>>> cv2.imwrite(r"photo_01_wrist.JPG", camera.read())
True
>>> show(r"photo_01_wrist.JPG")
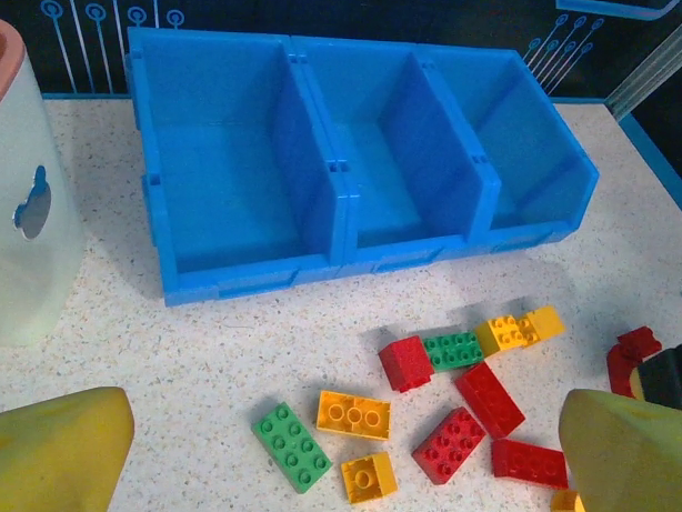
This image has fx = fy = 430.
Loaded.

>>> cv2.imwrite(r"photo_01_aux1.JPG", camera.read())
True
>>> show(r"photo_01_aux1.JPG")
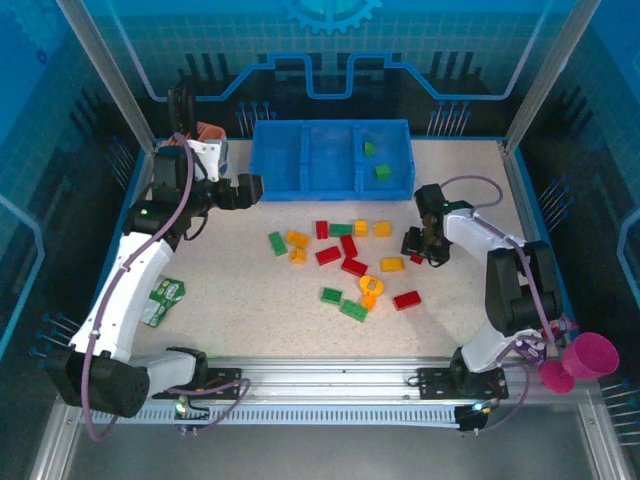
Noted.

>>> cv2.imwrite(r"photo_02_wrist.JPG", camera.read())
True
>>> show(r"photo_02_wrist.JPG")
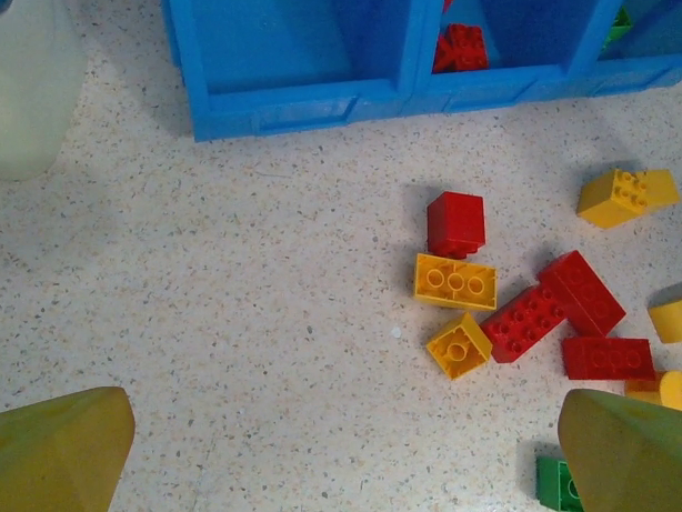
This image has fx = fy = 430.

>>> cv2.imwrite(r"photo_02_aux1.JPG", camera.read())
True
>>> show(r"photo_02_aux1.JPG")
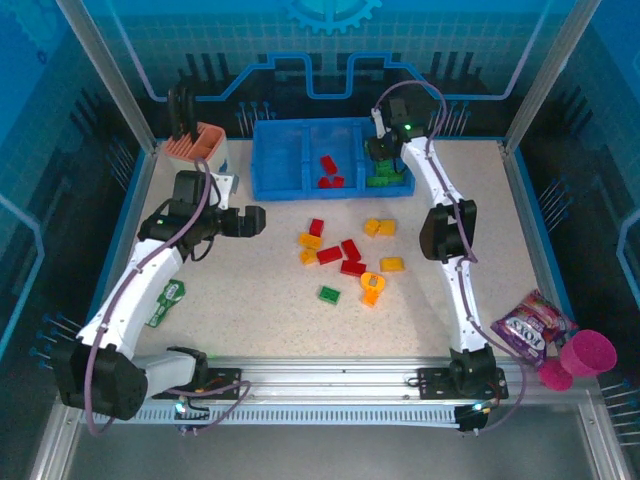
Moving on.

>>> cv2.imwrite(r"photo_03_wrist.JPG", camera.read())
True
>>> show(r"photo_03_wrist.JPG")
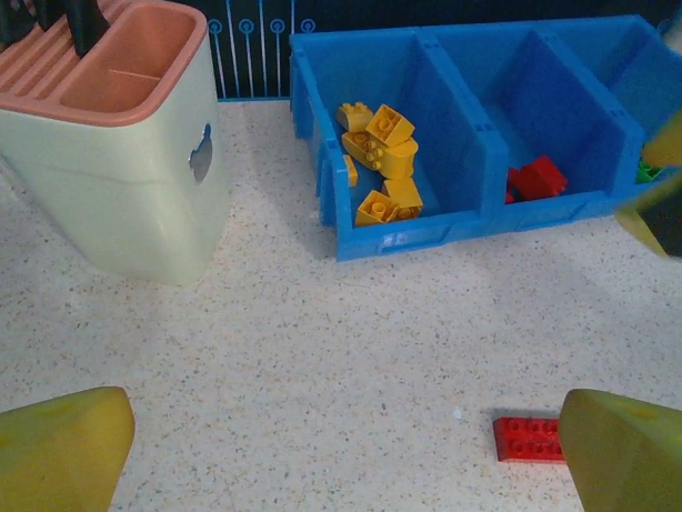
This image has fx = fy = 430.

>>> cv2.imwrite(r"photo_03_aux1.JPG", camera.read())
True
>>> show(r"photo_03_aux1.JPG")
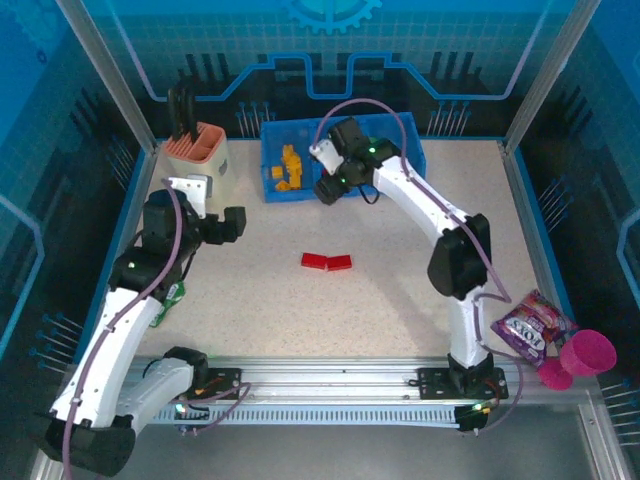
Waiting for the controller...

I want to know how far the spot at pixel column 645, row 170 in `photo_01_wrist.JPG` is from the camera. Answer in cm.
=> 71.1
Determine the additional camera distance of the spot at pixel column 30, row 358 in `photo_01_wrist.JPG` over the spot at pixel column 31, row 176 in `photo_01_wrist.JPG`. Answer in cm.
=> 7.5
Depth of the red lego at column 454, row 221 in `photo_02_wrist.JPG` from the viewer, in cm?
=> 31.4
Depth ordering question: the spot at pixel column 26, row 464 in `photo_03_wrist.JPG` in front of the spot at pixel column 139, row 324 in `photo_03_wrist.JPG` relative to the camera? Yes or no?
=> yes
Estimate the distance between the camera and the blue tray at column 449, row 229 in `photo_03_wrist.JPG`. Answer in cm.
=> 41.4
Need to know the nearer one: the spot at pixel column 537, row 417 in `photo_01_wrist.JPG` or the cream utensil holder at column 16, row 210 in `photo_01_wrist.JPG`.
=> cream utensil holder at column 16, row 210 in `photo_01_wrist.JPG`
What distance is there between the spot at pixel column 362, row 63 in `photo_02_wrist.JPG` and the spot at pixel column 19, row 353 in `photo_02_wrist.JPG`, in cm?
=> 30.7
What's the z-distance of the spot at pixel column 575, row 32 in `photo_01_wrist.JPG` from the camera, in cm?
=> 63.7
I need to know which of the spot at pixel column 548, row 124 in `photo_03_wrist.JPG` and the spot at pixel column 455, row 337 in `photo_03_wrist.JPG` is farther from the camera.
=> spot at pixel column 548, row 124 in `photo_03_wrist.JPG`
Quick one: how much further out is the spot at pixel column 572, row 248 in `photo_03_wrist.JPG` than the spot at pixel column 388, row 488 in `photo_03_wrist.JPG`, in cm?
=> 14.6
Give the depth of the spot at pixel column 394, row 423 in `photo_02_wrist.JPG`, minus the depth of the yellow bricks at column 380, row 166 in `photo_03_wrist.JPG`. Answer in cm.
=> -16.5
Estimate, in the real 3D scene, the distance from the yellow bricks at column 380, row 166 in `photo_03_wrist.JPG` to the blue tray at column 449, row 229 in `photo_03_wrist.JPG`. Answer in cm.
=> 10.5
